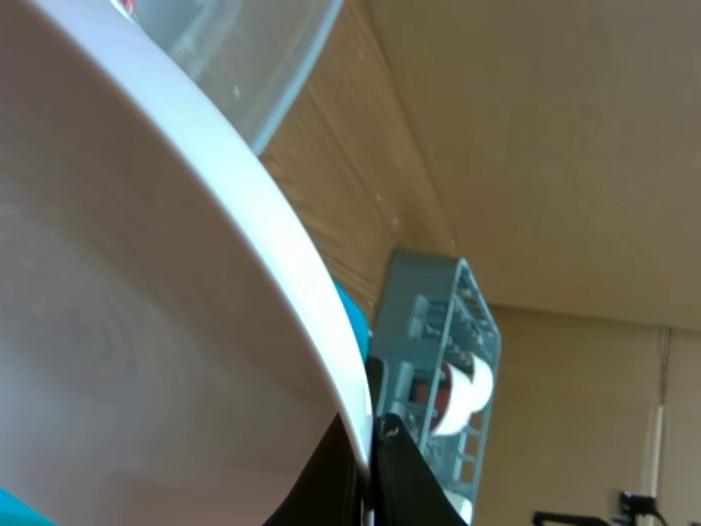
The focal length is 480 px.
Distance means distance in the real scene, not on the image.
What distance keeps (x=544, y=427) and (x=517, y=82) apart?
95.5 cm

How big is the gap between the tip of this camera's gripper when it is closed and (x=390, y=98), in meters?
0.602

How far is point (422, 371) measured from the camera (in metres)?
0.622

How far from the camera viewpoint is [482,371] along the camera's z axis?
83.9cm

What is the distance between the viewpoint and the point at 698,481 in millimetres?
1078

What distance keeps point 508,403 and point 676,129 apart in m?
0.876

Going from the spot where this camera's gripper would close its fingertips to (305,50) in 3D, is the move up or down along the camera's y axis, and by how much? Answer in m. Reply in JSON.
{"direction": "up", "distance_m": 0.164}

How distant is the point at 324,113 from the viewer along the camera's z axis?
1.629 feet

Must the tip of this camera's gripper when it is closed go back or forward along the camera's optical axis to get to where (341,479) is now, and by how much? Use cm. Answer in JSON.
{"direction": "back", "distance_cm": 3.0}

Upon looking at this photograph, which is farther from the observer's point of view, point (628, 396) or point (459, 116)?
point (628, 396)

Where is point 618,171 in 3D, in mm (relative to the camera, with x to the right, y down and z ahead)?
(393, -134, 678)

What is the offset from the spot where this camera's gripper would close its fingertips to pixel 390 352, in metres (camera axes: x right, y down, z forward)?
(0.053, 0.088, 0.551)

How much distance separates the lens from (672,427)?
3.690 feet

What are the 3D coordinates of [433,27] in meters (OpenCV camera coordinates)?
(0.097, -0.276, 0.550)

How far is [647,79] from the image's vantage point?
1.722ft

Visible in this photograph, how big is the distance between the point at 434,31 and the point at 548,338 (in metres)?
0.974

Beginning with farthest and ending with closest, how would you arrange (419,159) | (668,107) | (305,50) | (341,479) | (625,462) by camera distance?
(625,462)
(419,159)
(668,107)
(305,50)
(341,479)

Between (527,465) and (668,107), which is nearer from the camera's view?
(668,107)

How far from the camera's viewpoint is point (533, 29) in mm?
513

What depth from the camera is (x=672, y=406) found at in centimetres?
113.6

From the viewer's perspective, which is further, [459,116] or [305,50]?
[459,116]

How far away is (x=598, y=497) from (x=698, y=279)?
0.599 meters

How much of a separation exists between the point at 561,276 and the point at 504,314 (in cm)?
32.1

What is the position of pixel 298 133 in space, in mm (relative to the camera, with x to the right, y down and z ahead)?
(-49, -124, 458)

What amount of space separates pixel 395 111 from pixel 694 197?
1.516ft

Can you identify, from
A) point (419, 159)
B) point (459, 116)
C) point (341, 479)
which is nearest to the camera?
point (341, 479)

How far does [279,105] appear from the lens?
0.882 feet
